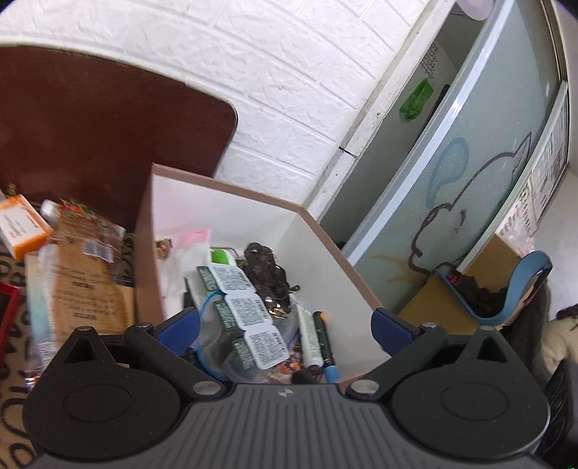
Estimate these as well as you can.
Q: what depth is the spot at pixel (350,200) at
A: 178.6 cm
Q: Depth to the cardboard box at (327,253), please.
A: 40.5 cm
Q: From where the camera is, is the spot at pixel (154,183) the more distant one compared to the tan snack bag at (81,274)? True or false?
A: true
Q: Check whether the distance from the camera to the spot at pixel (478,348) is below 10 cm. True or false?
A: true
